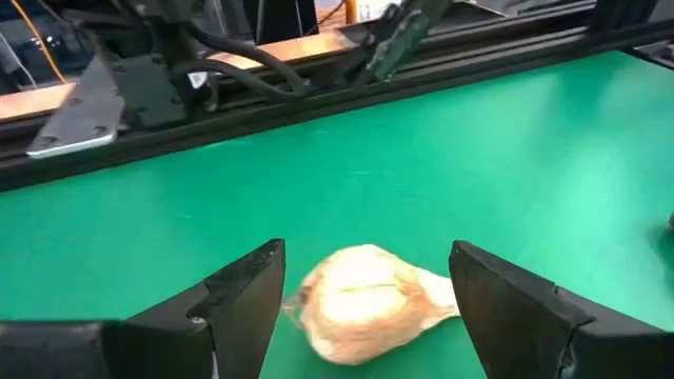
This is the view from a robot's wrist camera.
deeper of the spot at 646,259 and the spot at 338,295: spot at 646,259
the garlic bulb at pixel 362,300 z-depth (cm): 10.6
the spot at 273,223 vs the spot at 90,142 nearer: spot at 273,223
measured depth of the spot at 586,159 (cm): 19.6
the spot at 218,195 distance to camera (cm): 20.3
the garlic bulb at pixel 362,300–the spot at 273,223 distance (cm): 8.9
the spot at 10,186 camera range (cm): 22.1
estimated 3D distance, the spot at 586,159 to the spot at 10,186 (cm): 36.1
